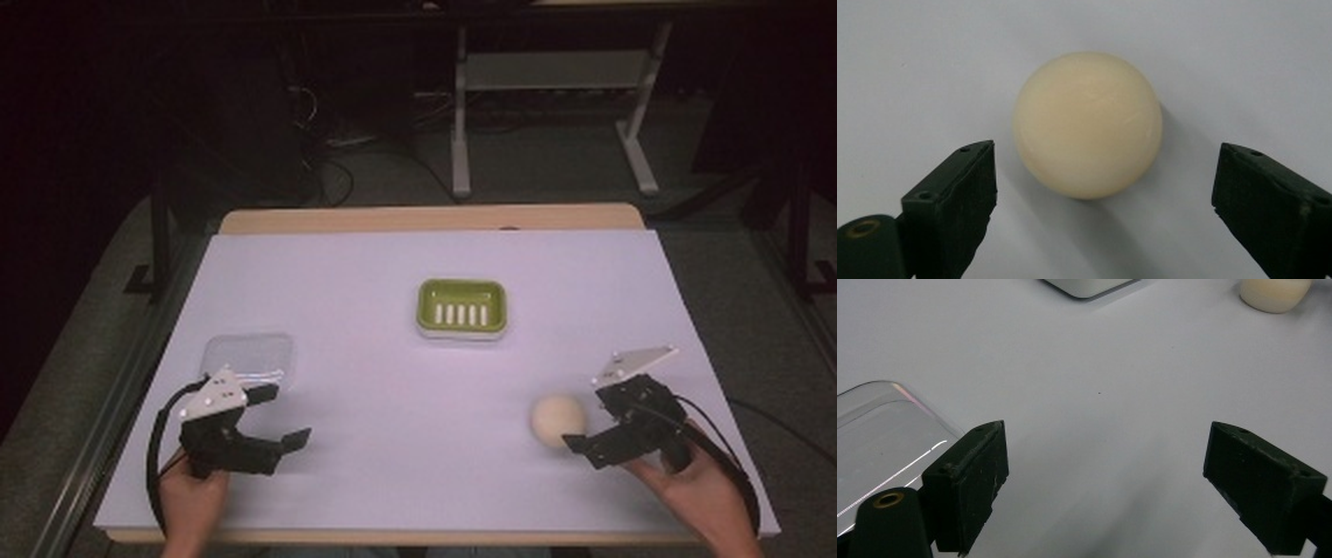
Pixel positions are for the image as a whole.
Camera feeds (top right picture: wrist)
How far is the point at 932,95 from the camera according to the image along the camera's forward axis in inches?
6.24

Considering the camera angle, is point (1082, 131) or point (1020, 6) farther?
point (1020, 6)

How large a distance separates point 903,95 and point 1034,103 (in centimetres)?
8.9

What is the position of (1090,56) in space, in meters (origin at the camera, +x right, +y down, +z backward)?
(0.003, -0.037, -0.130)

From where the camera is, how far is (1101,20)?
0.171 metres

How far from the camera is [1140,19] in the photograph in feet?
0.561

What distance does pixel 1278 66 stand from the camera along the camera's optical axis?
16.3 cm

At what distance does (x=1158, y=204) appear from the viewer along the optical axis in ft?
0.470

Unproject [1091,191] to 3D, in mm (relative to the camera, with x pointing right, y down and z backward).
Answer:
(3, 21, -116)

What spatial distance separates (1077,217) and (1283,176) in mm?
91

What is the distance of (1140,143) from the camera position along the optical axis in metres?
0.117

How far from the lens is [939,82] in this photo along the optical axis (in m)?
0.161

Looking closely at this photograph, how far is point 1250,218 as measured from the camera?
0.080 meters

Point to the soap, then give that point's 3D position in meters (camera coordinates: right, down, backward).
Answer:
[1088,121], at (0.001, -0.007, -0.118)

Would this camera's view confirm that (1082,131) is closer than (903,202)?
No

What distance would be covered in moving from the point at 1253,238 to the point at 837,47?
0.227 metres

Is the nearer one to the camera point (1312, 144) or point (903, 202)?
point (903, 202)

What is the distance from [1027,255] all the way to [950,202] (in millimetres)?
82
